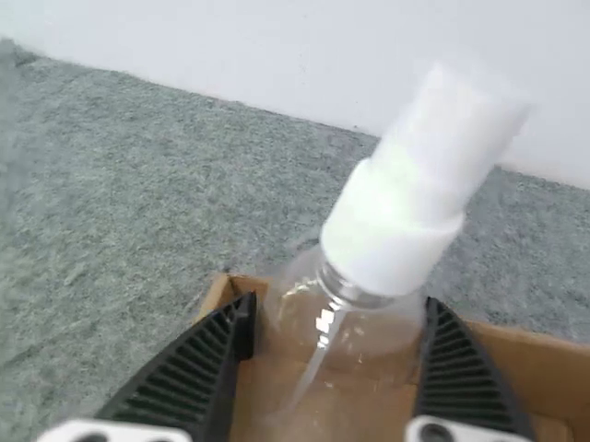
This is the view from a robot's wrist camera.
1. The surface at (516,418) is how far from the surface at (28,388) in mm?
Estimated: 193mm.
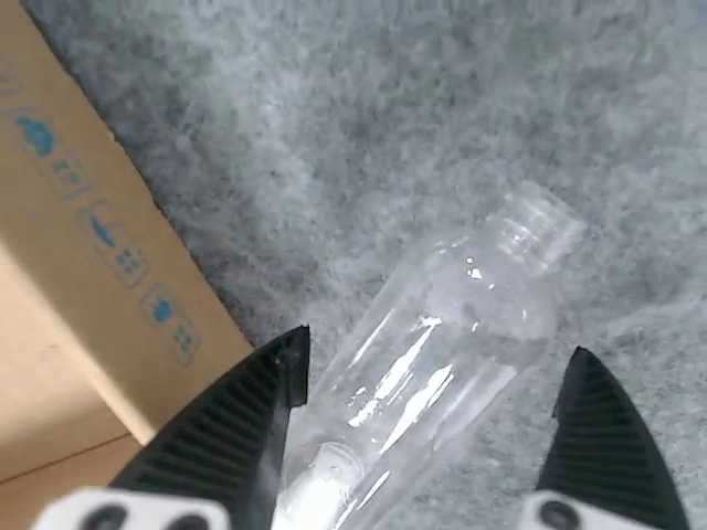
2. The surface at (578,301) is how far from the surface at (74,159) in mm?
Estimated: 136mm.
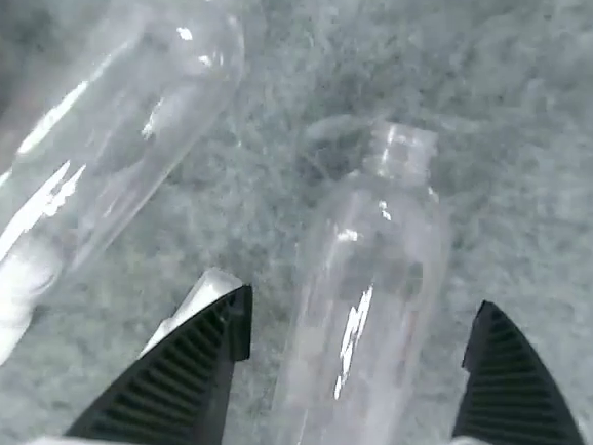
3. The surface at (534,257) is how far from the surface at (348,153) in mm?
Estimated: 77mm.
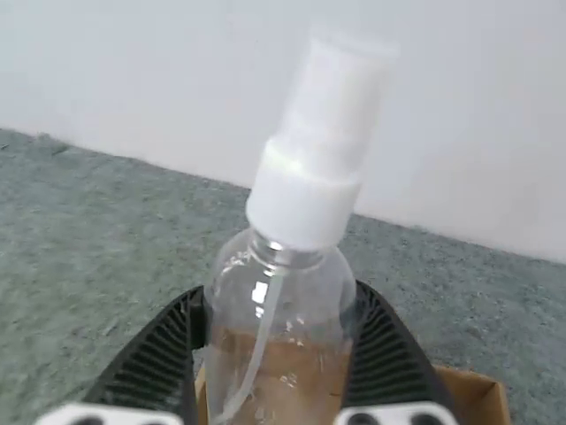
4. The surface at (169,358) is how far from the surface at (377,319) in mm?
Estimated: 55mm.
